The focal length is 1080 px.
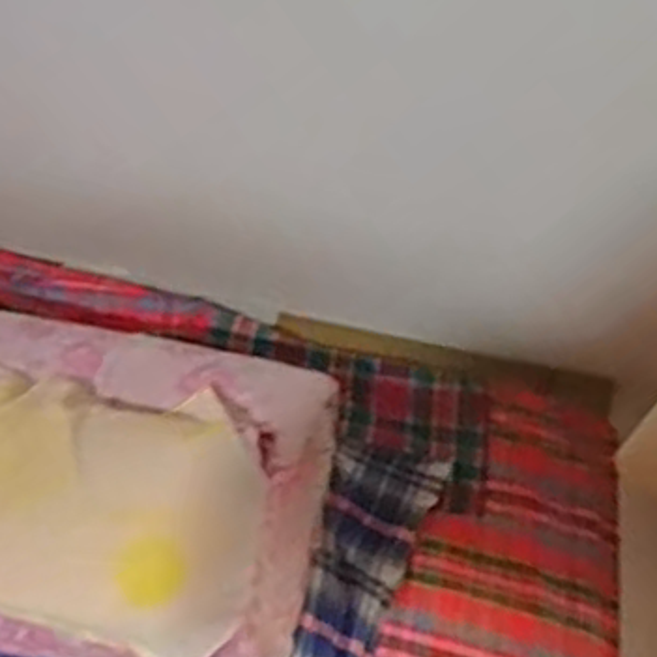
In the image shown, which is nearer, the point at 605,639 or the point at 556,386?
the point at 605,639

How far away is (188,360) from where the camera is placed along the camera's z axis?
1624mm

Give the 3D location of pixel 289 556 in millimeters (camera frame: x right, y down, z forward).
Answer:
(-56, 315, 1504)

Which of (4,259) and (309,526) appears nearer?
(309,526)

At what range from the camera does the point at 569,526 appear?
1.67 meters

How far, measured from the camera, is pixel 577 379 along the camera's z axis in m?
1.86

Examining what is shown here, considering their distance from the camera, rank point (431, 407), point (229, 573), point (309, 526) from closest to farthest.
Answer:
point (229, 573), point (309, 526), point (431, 407)

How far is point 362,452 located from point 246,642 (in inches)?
16.38

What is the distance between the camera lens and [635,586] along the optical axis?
161.2 centimetres

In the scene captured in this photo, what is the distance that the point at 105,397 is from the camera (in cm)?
155.8

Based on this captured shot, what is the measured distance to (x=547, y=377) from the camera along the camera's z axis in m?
1.87

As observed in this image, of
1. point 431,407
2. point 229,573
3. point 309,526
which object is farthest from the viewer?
point 431,407

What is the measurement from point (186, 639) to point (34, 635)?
25.5 centimetres

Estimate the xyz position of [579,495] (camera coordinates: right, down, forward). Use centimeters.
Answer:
(38.4, 25.5, 169.7)

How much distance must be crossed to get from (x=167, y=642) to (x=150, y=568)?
0.310 ft

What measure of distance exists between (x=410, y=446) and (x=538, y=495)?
0.680 ft

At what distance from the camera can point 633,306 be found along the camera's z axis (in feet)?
5.83

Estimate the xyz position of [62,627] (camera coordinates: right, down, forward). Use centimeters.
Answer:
(-34.2, 38.3, 137.8)

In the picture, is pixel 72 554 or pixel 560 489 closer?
pixel 72 554

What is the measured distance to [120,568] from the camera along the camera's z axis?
135.0 cm

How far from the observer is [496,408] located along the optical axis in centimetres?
176.1

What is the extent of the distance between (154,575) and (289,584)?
0.23 meters

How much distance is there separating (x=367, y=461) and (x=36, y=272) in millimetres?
705
